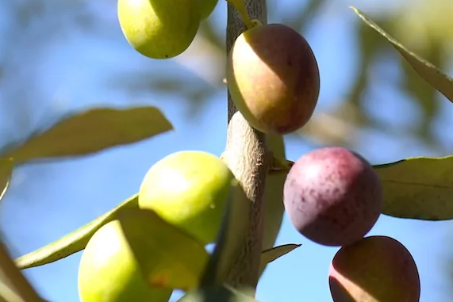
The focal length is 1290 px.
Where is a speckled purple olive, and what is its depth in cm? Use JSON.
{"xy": [332, 196], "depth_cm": 24.8}
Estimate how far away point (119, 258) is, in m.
0.249
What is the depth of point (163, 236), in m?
0.237
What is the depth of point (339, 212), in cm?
25.0
